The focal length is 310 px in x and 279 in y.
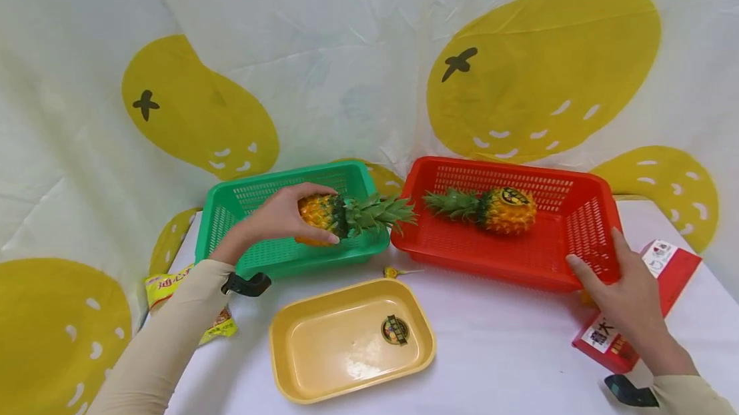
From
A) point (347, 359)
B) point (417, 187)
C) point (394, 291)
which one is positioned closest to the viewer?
point (347, 359)

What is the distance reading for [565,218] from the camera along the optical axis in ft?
2.14

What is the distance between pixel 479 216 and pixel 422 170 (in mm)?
158

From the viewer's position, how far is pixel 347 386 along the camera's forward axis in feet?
1.52

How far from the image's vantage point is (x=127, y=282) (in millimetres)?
541

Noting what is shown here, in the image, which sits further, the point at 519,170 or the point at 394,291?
the point at 519,170

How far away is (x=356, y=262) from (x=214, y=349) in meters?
0.31

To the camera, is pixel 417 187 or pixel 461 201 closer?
pixel 461 201

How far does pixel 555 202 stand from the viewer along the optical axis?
663mm

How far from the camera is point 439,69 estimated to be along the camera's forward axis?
20.44 inches

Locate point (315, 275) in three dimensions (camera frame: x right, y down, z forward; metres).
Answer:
(-0.106, 0.148, 0.606)

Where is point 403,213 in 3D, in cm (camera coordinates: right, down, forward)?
(5.1, 1.1, 48.1)

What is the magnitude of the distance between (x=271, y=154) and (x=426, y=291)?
0.43m

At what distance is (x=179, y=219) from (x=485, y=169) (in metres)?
0.70

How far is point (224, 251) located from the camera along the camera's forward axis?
40.0 cm

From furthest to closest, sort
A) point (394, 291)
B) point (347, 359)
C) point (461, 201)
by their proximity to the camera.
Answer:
1. point (461, 201)
2. point (394, 291)
3. point (347, 359)

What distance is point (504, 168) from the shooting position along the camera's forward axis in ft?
2.19

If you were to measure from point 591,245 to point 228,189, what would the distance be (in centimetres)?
70.3

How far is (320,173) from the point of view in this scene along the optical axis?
0.68 m

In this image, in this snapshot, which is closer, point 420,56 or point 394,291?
point 420,56

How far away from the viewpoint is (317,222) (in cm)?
47.2

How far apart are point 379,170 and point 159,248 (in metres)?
0.52

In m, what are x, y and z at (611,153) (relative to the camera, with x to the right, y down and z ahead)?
(0.459, -0.114, 0.642)
